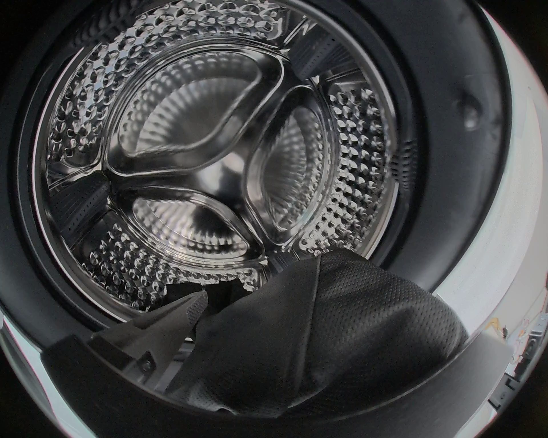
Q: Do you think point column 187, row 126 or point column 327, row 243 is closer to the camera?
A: The nearer one is point column 187, row 126.
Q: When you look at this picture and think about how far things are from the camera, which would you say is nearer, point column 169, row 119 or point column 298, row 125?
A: Closer: point column 169, row 119
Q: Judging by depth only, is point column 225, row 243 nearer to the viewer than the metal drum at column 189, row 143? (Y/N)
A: N
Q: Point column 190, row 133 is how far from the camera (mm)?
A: Its depth is about 205 mm.
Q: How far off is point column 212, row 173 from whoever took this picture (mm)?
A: The depth is 237 mm.
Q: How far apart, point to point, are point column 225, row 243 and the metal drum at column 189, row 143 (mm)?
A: It's about 240 mm.
